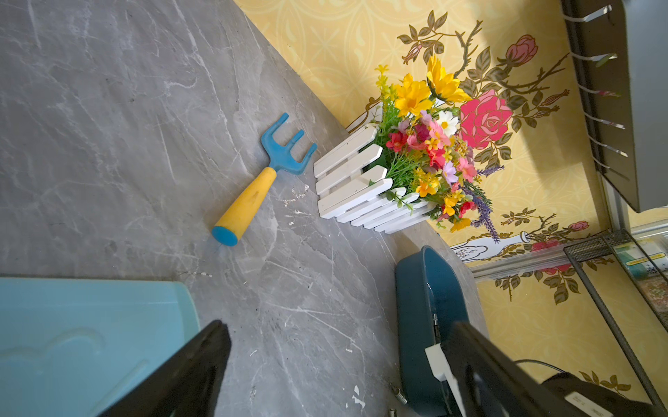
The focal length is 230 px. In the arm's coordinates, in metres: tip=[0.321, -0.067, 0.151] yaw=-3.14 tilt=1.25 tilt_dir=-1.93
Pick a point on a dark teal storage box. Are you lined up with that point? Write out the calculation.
Dark teal storage box: at (428, 398)
Going straight down, the gripper lands at: (198, 356)
Offset right in the image ≈ 0.279 m
Offset up in the image ≈ -0.031 m
Image right, in the arm's axes = (cos(yaw), sin(yaw)) = (cos(-3.14), sin(-3.14)) = (-1.000, -0.002)
Image up, in the arm's axes = (-sin(yaw), cos(yaw)) = (0.002, -1.000)
Move = offset right * image right + offset up * image up = 0.279 * (-1.000, -0.002) + (-0.031) * (0.002, -1.000) = (-0.279, 0.030) m
Goal = tip + move = (0.321, -0.067) + (-0.279, 0.030) = (0.042, -0.037) m
Length of the move = sqrt((-0.279)^2 + 0.030^2) = 0.281 m
Lined up (within 0.02 m)? 0.281 >= 0.02, so no
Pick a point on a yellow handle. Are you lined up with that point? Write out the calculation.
Yellow handle: at (228, 230)
Going straight down, the gripper lands at: (198, 356)
Offset right in the image ≈ -0.011 m (measured in the arm's xy plane; from this camera angle, the point appears right of the landing spot)
Offset up in the image ≈ 0.089 m
Image right, in the arm's axes = (cos(yaw), sin(yaw)) = (cos(-3.14), sin(-3.14)) = (-1.000, -0.002)
Image up, in the arm's axes = (-sin(yaw), cos(yaw)) = (0.002, -1.000)
Move = offset right * image right + offset up * image up = -0.011 * (-1.000, -0.002) + 0.089 * (0.002, -1.000) = (0.011, -0.089) m
Goal = tip + move = (0.321, -0.067) + (0.011, -0.089) = (0.332, -0.156) m
Length of the move = sqrt(0.011^2 + (-0.089)^2) = 0.090 m
Lined up (within 0.02 m)? 0.090 >= 0.02, so no
